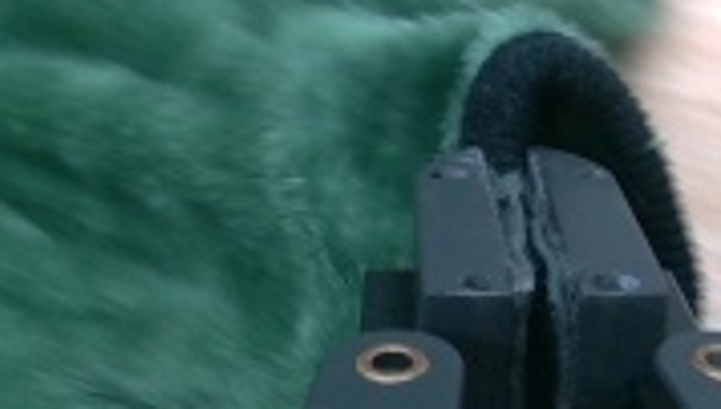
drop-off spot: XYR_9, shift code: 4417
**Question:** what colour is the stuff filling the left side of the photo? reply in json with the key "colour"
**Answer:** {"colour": "green"}

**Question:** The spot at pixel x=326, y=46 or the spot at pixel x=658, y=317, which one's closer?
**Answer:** spot at pixel x=658, y=317

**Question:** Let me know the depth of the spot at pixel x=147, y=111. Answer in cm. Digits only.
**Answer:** 13.6

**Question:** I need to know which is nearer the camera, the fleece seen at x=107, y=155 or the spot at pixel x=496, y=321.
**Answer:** spot at pixel x=496, y=321

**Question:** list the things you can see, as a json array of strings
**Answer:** ["fluffy green material", "black fabric band", "dark gripper fingers", "pale surface"]

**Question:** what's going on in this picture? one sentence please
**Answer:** a dark two-fingered gripper is up against a curved black fabric band at the edge of some fluffy green material, with a pale surface off to the right.

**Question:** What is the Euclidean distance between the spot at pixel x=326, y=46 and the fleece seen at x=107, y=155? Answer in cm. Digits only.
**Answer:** 3.7

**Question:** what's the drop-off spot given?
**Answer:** XYR_9

